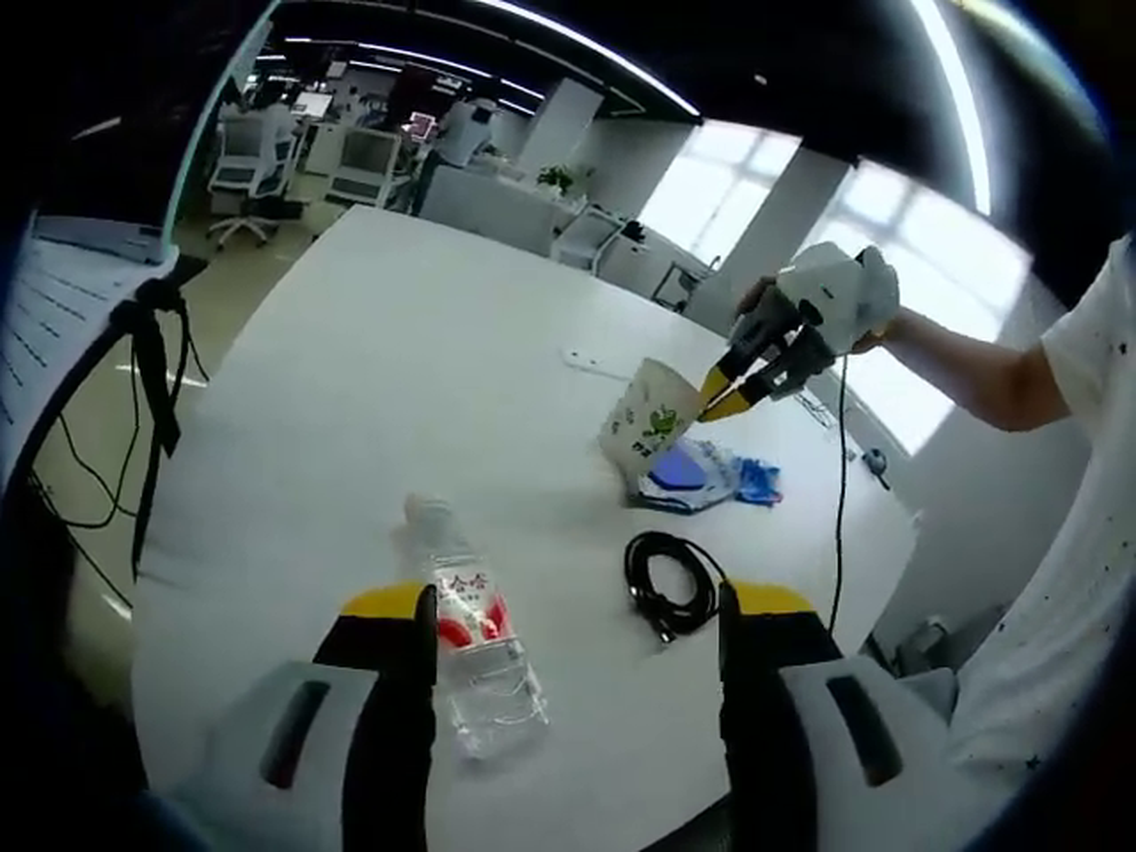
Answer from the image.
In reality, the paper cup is 5.7 centimetres wide.
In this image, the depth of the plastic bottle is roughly 15.6 centimetres.
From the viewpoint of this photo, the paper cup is 29.2 centimetres away.
